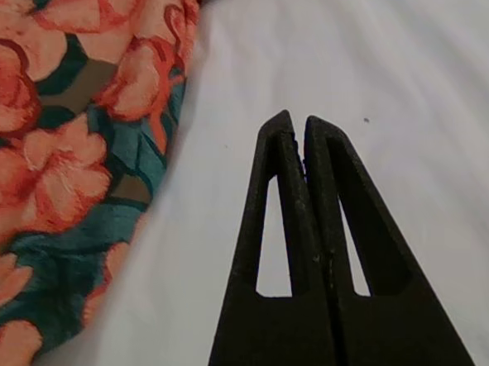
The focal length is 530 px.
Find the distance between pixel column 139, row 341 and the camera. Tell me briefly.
About 29.3 centimetres from the camera.
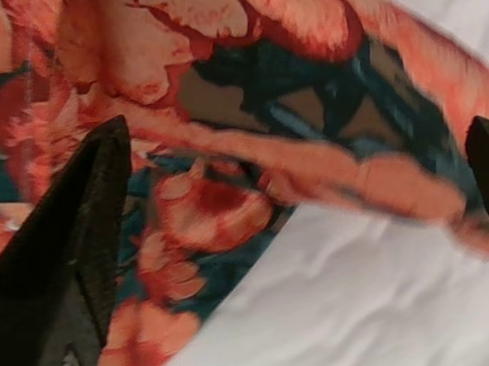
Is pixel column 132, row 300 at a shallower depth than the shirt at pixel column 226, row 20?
No
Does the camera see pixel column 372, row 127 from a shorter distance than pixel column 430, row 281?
Yes
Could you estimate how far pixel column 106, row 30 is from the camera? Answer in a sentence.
It's roughly 15.0 centimetres from the lens.
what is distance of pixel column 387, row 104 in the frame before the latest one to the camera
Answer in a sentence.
Pixel column 387, row 104 in the frame before the latest one sits about 35.2 centimetres away.
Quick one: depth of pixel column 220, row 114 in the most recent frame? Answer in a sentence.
It's roughly 16.0 centimetres from the lens.
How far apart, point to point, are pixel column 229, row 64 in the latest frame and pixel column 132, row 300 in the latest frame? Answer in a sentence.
I get 32.1 centimetres.
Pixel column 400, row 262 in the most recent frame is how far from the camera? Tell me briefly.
Maybe 45.7 centimetres.
